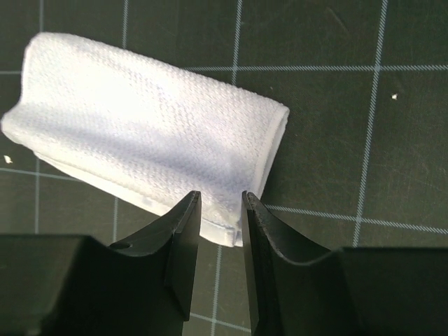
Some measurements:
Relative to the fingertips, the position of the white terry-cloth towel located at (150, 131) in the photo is higher.
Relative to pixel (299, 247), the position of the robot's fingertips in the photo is higher.
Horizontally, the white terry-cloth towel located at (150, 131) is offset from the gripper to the left.
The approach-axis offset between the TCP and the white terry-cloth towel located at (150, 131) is 4 inches.
